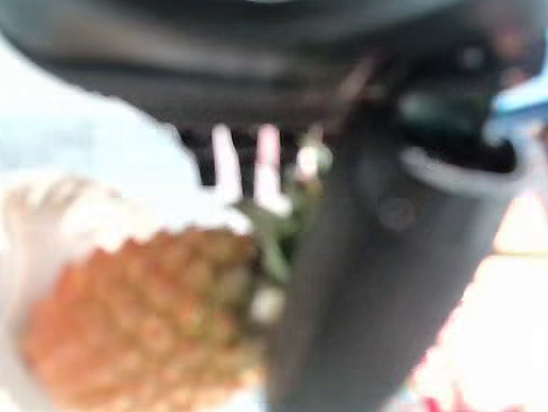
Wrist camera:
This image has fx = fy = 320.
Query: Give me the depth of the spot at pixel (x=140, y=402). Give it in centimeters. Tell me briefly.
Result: Depth: 11.5 cm.
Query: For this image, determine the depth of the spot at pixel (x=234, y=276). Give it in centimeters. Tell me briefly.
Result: 11.7 cm from the camera.
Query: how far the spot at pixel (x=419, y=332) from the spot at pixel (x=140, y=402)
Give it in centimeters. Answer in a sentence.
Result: They're about 10.4 cm apart.
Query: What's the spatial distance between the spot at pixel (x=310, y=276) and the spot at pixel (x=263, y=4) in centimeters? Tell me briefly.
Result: approx 5.4 cm
